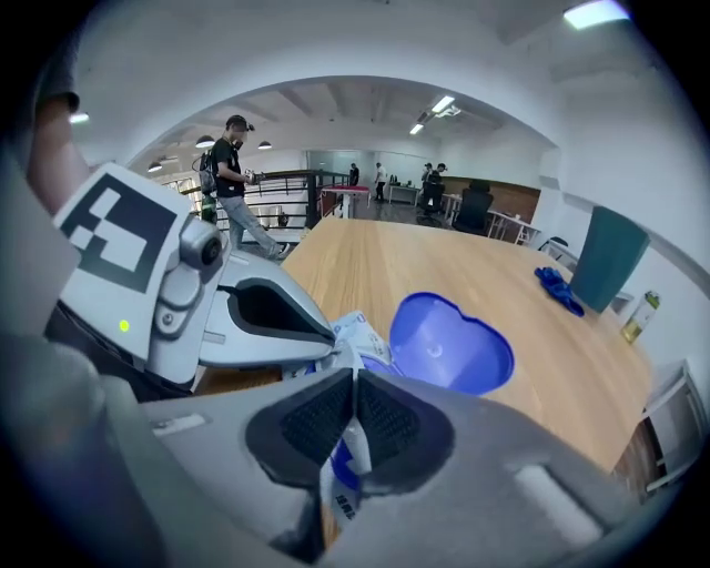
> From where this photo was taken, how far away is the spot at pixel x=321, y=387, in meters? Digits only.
0.077
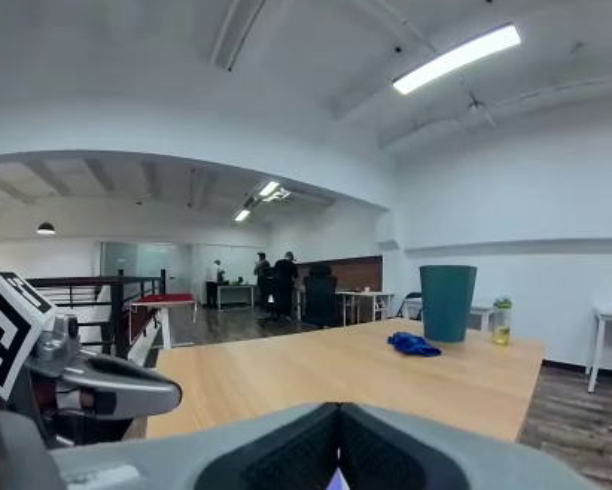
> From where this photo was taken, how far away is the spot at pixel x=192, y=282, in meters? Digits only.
5.250
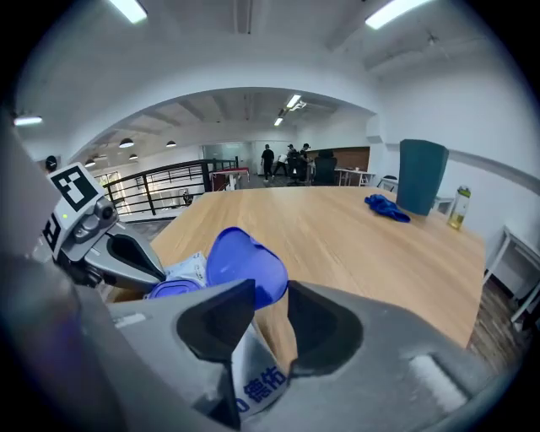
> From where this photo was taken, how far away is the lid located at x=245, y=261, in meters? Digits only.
0.125
